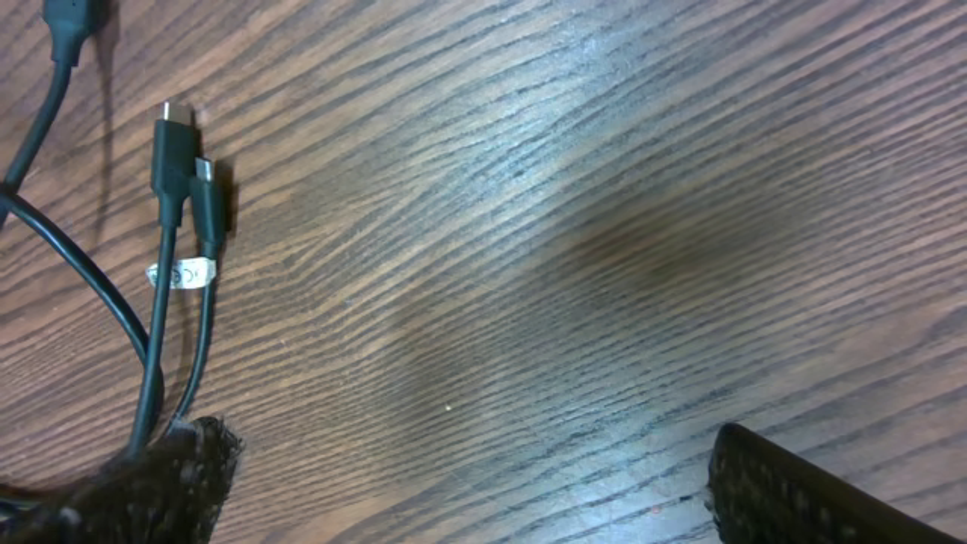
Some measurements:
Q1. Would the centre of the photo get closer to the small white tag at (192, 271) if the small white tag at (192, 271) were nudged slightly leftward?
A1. no

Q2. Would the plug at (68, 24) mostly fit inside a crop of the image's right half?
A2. no

